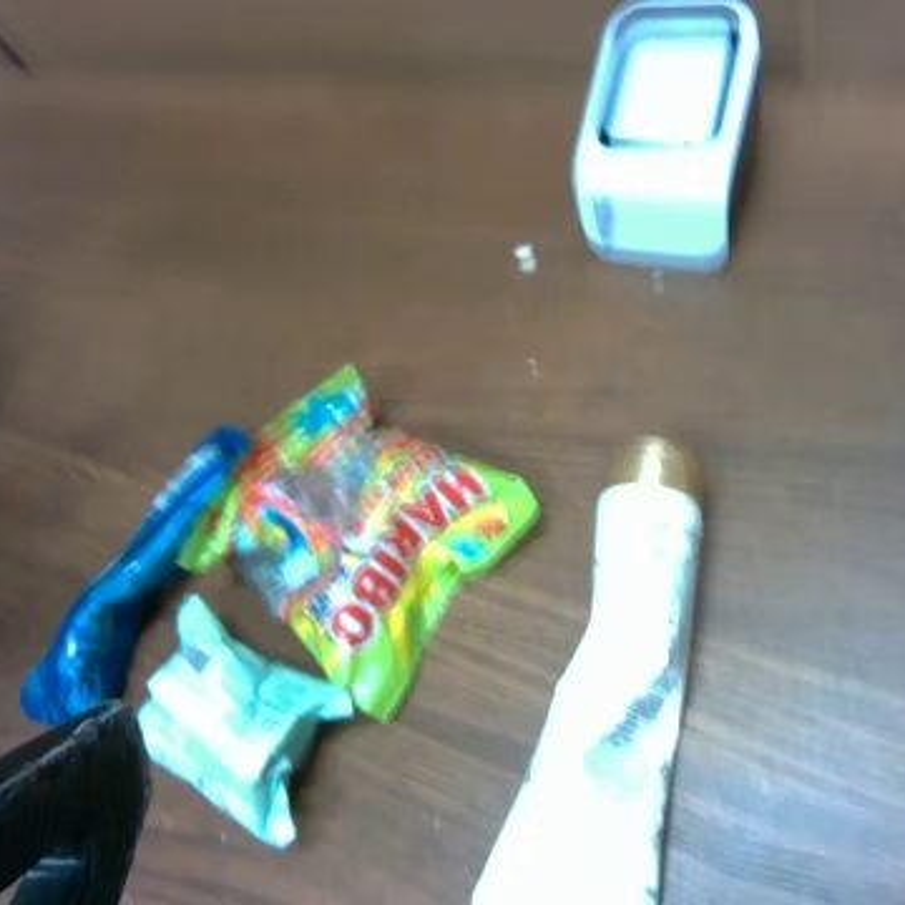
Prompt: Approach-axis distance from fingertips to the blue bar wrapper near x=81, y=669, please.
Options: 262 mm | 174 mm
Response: 262 mm

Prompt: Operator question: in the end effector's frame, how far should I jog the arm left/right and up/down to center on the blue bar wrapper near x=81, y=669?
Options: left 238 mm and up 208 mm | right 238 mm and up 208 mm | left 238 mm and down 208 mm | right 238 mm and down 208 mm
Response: left 238 mm and down 208 mm

